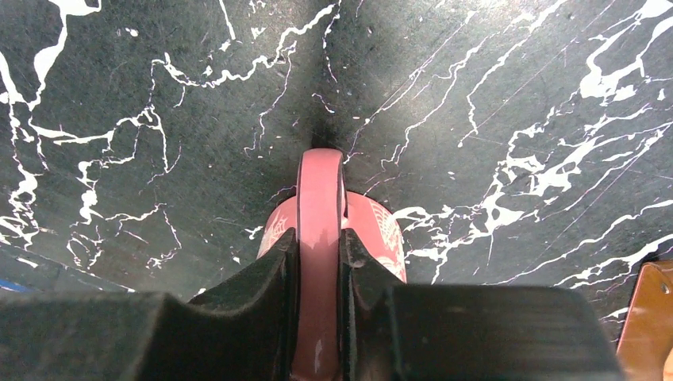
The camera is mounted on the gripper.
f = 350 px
Distance of the spot at pixel (x=613, y=98) relative to the spot at pixel (x=587, y=256)? I need it in cm. Roughly is fine. Reply in plain English.
=> It's about 12 centimetres.
Find the depth of the spot at pixel (x=613, y=98). I need it in cm. Roughly is fine. Reply in plain English.
=> About 15 centimetres.
Can you tell if the spot at pixel (x=55, y=213) is closer to the camera than the spot at pixel (x=243, y=114)? Answer yes or no.
=> No
Give me the range from the camera to the spot at pixel (x=493, y=312). I need it in cm. Roughly is fine. Reply in plain English.
=> Around 3 centimetres.
Can you tell how far the spot at pixel (x=594, y=269) is from the camera? I need it in cm. Roughly is fine. Reply in plain English.
=> It's 23 centimetres away.
